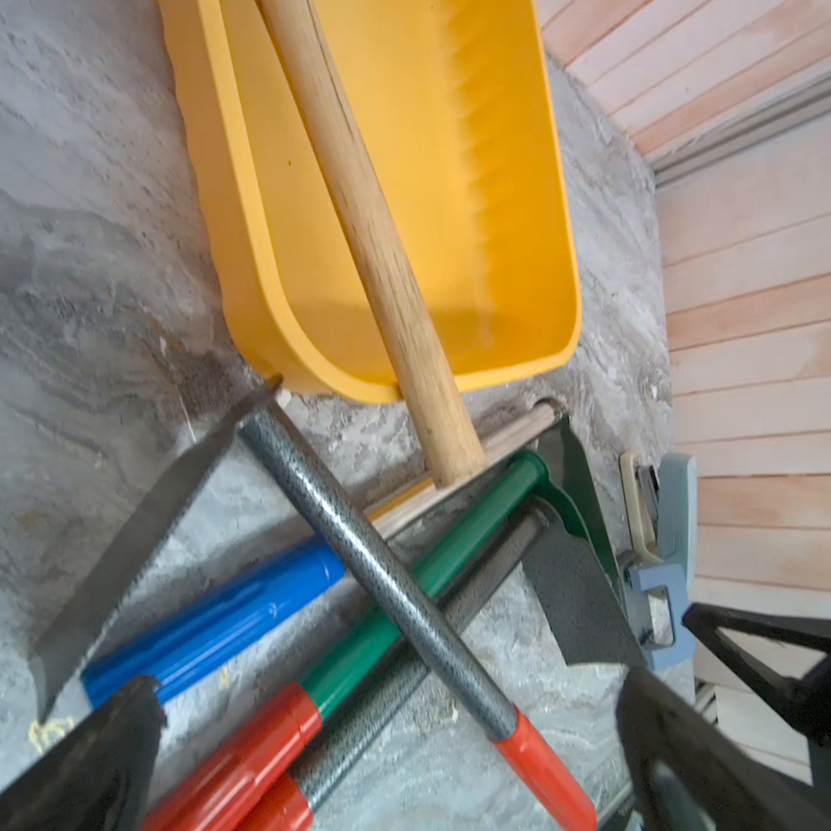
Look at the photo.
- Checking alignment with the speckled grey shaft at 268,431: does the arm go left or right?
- Left
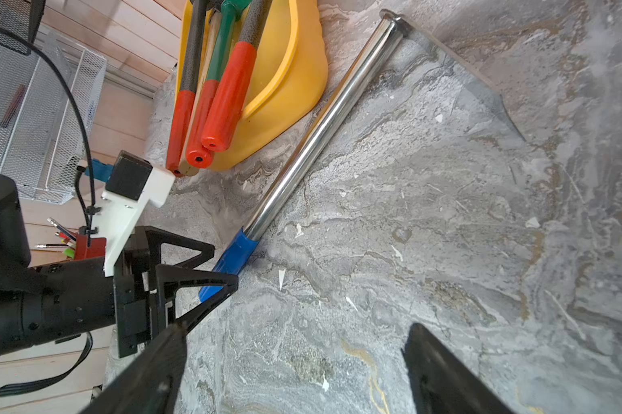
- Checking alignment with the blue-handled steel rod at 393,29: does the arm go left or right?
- Right
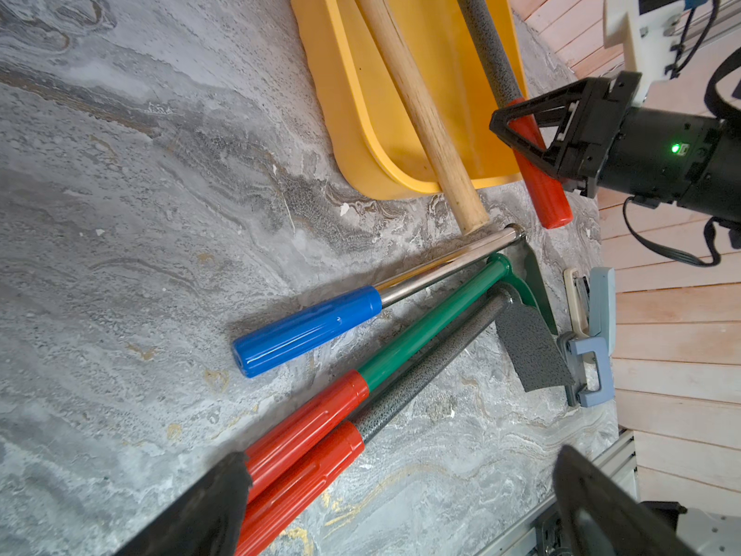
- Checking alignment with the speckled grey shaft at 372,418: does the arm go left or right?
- Left
